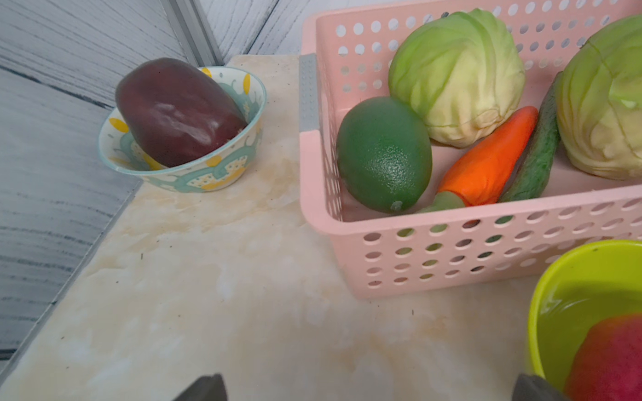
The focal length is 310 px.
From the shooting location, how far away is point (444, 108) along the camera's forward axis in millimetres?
198

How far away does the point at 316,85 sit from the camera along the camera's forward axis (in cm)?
18.2

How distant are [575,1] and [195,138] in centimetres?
32.1

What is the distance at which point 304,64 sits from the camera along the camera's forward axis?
0.654ft

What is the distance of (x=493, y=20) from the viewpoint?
0.658ft

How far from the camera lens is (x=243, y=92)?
260mm

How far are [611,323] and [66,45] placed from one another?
1.341ft

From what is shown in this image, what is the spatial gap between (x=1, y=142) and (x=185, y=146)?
14.8 centimetres

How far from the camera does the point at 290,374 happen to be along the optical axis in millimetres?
166

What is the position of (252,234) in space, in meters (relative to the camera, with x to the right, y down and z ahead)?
(-0.047, 0.023, 0.225)

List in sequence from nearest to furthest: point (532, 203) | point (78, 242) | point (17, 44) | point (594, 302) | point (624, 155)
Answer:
point (532, 203)
point (594, 302)
point (624, 155)
point (17, 44)
point (78, 242)

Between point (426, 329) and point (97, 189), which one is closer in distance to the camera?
point (426, 329)

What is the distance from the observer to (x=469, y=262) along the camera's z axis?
0.145 m

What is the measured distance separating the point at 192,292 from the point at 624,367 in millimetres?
218

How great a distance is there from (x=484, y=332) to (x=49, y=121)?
353 millimetres

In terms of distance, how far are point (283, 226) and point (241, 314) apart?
0.062 m

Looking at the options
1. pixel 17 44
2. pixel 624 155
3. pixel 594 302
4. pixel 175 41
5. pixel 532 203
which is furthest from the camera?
pixel 175 41

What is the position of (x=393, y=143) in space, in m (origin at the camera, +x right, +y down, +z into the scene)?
(0.044, -0.031, 0.181)

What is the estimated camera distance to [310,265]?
0.665ft

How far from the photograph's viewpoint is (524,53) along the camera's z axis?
0.266 m

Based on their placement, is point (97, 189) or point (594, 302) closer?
point (594, 302)

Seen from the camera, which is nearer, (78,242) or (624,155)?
(624,155)

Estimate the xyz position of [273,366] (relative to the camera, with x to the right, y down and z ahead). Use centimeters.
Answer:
(-2.5, 8.4, 17.0)
